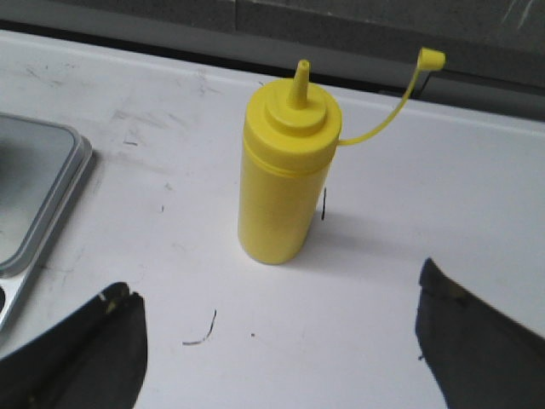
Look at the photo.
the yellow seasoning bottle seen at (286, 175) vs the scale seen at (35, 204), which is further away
the scale
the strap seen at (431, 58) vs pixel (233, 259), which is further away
pixel (233, 259)
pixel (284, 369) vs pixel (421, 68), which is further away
pixel (284, 369)
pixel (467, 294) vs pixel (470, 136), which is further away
pixel (470, 136)
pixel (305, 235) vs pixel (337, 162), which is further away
pixel (337, 162)
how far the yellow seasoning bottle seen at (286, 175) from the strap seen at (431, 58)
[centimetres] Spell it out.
ten centimetres
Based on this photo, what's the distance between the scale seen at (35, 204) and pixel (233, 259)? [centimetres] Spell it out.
seventeen centimetres
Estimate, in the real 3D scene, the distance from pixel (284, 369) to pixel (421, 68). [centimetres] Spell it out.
twenty-four centimetres
